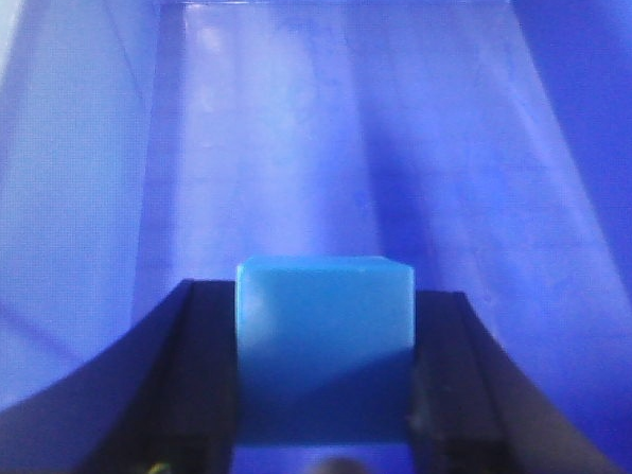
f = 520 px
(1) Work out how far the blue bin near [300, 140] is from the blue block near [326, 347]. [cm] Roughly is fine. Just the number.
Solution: 31
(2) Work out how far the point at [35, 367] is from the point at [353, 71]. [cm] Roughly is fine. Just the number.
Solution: 32
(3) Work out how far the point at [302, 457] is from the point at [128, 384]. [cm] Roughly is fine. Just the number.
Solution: 21
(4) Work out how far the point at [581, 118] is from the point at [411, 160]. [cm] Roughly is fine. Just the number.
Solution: 12
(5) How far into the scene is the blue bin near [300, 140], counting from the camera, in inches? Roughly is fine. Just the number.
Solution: 15
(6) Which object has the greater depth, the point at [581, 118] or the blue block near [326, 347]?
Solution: point at [581, 118]
